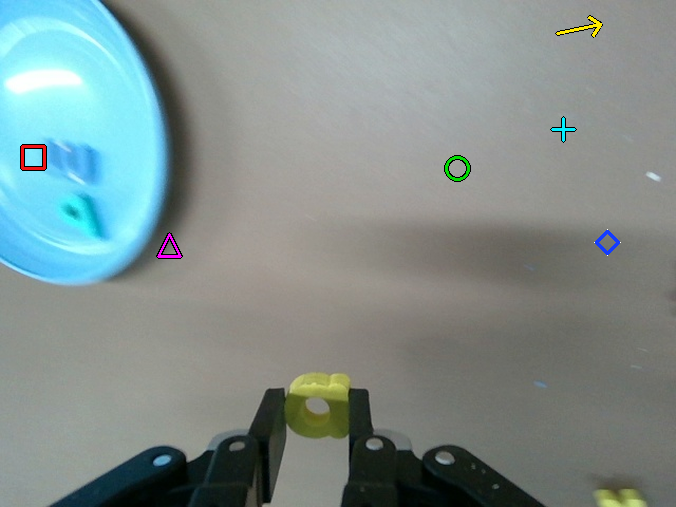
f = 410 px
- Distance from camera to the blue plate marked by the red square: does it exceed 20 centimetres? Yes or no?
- yes
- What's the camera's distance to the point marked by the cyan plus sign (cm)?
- 20.3 centimetres
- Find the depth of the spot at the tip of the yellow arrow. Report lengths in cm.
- 18.9 centimetres
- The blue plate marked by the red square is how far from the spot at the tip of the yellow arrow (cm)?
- 35.2 centimetres
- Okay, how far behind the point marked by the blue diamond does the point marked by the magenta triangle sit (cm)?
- 6.9 centimetres
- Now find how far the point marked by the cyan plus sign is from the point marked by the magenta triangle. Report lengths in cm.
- 24.8 centimetres
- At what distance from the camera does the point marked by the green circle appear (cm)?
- 22.1 centimetres
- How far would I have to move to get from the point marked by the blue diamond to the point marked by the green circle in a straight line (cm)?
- 8.6 centimetres
